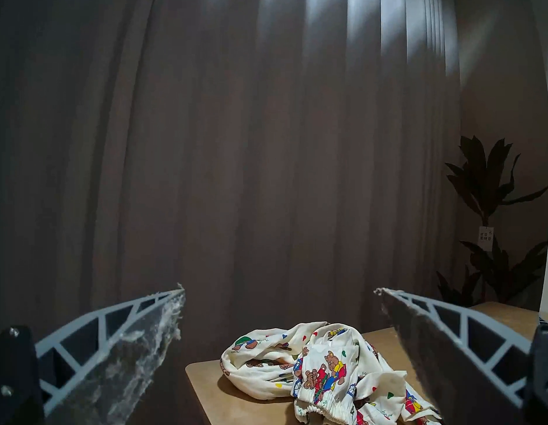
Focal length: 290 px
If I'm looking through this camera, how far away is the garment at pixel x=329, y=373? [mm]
321
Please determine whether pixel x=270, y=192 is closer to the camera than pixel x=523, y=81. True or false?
True
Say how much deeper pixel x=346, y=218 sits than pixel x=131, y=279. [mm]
424
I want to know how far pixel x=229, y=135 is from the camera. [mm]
1021
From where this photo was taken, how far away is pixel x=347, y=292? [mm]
1278
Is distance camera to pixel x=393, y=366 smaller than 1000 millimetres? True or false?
True
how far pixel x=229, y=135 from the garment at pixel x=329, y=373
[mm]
873
